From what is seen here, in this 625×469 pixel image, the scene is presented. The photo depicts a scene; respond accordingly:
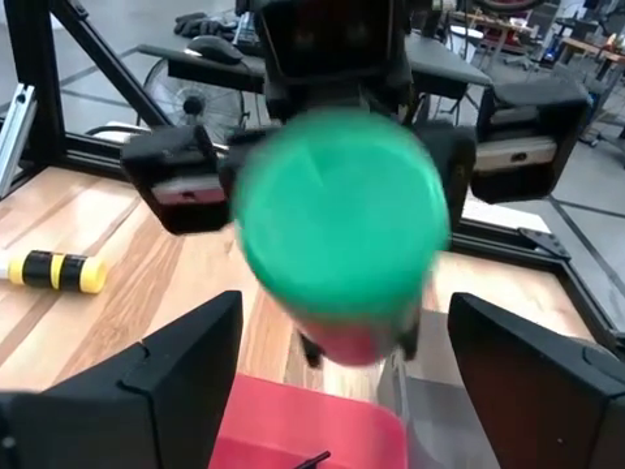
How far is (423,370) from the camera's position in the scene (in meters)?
0.404

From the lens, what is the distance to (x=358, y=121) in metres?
0.066

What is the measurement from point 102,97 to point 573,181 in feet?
11.849

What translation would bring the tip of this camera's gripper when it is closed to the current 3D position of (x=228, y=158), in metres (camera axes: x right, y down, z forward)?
(-0.041, -0.048, 0.053)

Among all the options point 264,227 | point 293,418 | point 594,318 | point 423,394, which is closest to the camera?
point 264,227

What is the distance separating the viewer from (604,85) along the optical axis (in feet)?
14.432

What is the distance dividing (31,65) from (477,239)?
61.9 centimetres

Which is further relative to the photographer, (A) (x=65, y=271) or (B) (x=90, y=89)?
(B) (x=90, y=89)

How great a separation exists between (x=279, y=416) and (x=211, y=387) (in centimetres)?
23.7

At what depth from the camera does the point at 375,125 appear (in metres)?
0.066

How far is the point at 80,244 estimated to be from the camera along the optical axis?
0.458 metres

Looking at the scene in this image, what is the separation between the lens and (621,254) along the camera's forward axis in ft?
8.443

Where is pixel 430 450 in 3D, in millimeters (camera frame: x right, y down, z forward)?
(96, 176, 345)

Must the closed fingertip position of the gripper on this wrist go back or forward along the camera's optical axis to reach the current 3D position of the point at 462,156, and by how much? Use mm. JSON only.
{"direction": "forward", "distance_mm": 45}

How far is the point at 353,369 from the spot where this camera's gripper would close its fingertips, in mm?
307

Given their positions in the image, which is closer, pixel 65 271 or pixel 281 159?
pixel 281 159

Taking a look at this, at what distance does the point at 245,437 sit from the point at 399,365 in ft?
0.427

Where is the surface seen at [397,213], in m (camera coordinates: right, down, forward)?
(0.012, -0.003, 0.062)

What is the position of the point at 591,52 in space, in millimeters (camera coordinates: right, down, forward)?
(3037, -1975, 4606)

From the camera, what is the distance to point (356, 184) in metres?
0.063

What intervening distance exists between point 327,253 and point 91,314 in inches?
15.34

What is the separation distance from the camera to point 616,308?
210.6 cm

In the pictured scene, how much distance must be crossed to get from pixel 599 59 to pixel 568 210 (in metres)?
2.703

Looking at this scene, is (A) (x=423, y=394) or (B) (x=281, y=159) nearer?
(B) (x=281, y=159)

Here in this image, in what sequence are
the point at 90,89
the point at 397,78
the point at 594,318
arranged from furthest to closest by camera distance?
the point at 90,89 > the point at 594,318 > the point at 397,78

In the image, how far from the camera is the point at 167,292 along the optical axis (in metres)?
0.428

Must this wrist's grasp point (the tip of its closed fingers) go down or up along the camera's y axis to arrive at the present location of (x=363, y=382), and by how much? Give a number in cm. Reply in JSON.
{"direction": "down", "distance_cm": 11.6}
